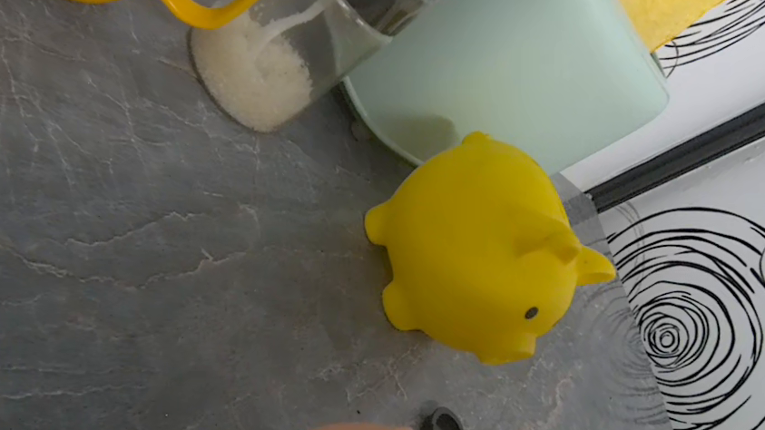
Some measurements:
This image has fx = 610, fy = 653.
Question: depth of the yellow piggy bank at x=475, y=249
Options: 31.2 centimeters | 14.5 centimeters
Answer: 31.2 centimeters

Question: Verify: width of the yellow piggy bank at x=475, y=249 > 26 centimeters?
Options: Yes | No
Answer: No

